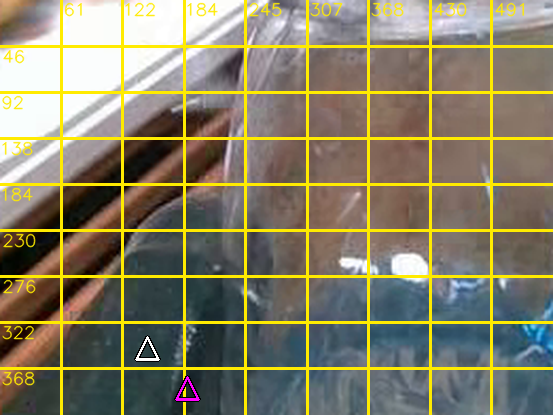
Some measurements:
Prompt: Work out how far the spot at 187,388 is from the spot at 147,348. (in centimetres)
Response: 0.4

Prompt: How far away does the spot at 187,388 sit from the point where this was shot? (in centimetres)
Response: 6.7

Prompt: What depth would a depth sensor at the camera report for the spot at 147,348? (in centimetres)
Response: 6.7

